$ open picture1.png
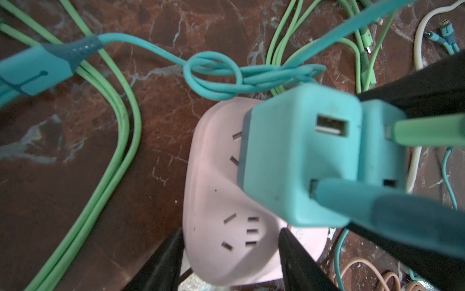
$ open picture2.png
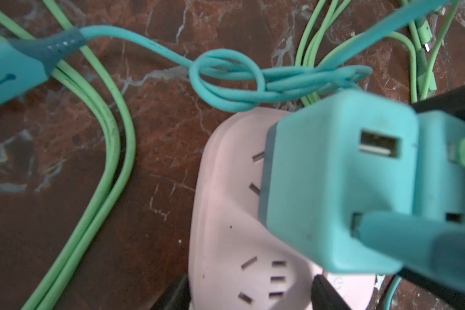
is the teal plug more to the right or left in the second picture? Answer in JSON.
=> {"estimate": "right"}
